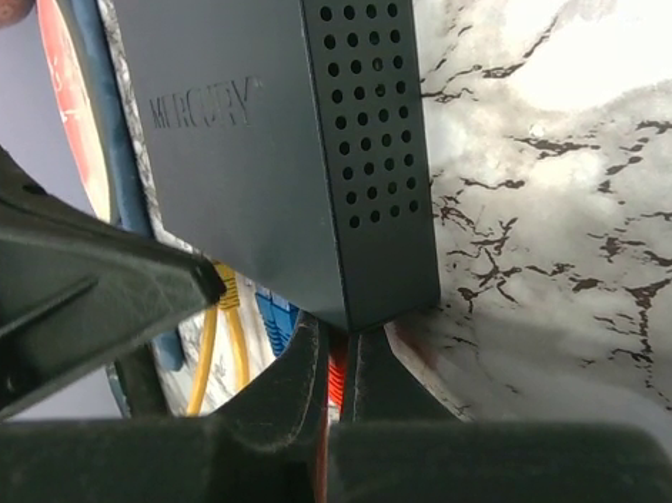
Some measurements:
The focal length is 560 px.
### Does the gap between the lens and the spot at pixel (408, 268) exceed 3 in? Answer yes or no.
Yes.

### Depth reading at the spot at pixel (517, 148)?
Roughly 3.8 in.

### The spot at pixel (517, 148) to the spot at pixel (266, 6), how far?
Roughly 2.3 in.

